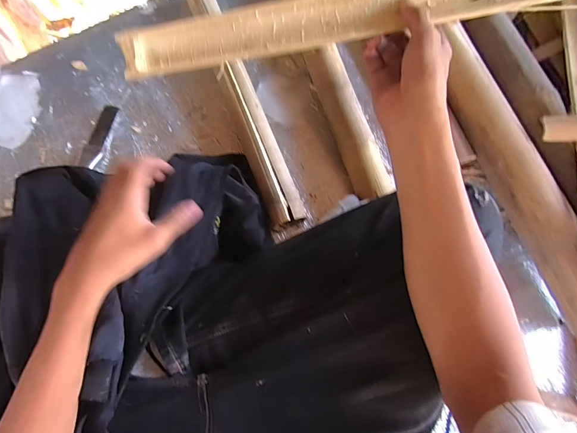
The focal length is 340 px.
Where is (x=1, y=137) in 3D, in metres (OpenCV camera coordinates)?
(-0.541, -0.149, 0.567)

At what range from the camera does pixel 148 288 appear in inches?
15.27

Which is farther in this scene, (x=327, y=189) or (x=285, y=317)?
(x=327, y=189)

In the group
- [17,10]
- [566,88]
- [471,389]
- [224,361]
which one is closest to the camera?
[471,389]

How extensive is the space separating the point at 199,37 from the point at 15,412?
425 mm

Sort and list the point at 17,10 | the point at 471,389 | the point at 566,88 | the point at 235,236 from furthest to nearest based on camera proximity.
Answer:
the point at 17,10, the point at 566,88, the point at 235,236, the point at 471,389

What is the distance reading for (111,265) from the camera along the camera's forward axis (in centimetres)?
32.0

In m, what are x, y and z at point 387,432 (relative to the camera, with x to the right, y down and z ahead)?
(0.101, 0.227, 0.382)

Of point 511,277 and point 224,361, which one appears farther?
point 511,277

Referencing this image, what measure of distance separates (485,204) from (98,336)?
0.458 metres

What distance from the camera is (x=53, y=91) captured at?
58.9 centimetres

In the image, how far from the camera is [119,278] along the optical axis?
1.076 ft

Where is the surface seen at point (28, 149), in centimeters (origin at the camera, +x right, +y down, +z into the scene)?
(-48.8, -12.6, 57.2)

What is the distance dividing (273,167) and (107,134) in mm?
318

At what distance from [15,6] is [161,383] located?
1.204 metres

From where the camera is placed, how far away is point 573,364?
53.8 centimetres

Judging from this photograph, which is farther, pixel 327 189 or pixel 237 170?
pixel 327 189

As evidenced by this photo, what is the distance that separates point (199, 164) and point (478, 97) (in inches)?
17.24

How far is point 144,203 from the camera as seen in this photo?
36.2 cm

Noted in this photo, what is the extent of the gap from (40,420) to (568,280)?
632 millimetres

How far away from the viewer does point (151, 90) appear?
612mm

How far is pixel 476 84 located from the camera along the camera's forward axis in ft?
1.800

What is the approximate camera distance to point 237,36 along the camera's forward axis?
0.382 metres
